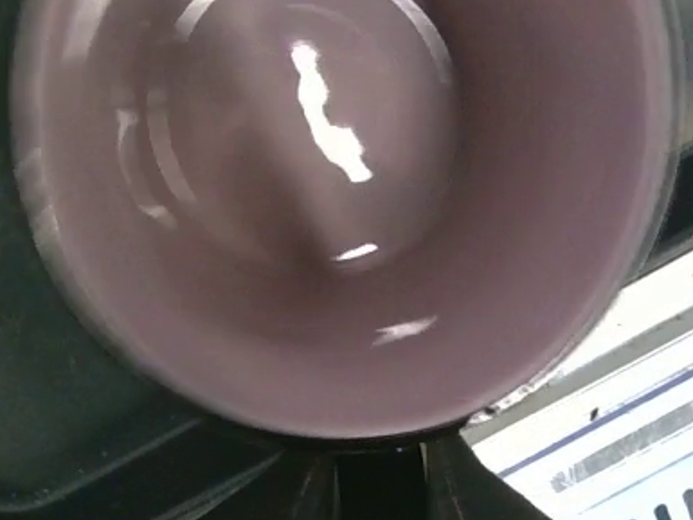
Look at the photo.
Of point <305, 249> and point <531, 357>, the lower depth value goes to point <531, 357>.
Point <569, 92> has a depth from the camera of 105mm.
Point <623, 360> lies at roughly 204mm from the camera.
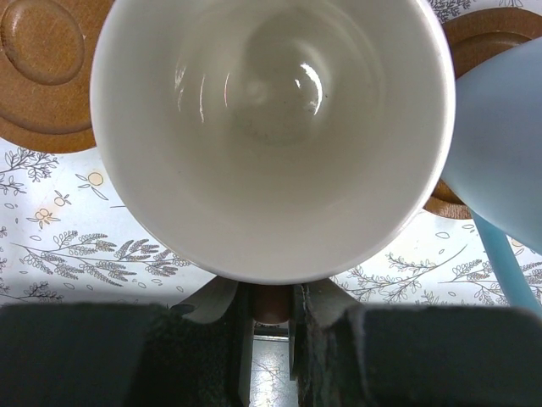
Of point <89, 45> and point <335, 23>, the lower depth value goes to point <335, 23>.
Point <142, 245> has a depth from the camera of 206mm.
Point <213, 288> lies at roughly 90mm from the camera.
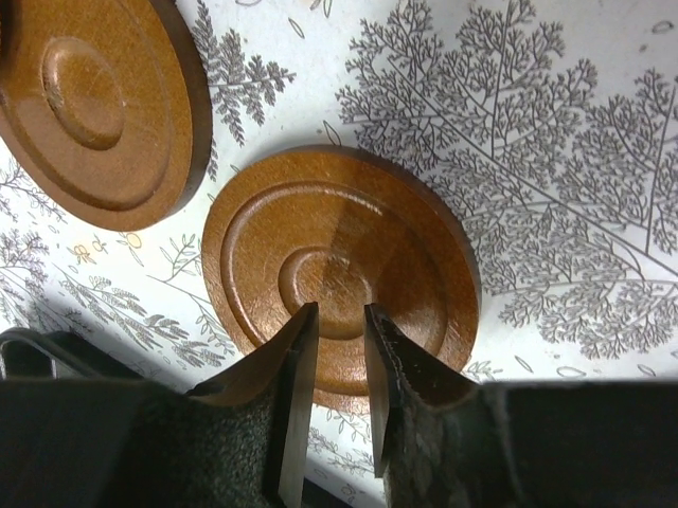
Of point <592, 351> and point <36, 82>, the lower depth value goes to point <592, 351>.
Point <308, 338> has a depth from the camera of 112mm.
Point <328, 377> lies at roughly 169mm from the camera.
